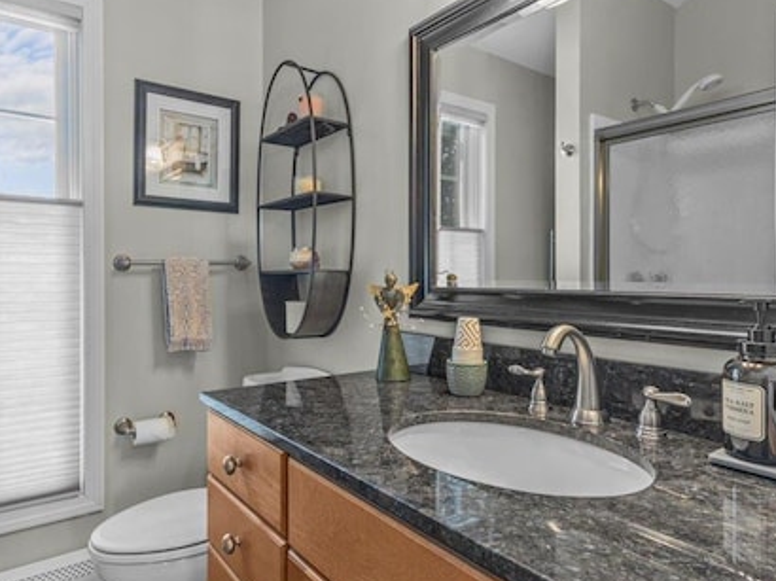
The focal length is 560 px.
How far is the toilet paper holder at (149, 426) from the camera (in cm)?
204.9
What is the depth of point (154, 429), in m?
2.08
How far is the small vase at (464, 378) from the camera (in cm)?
124.9
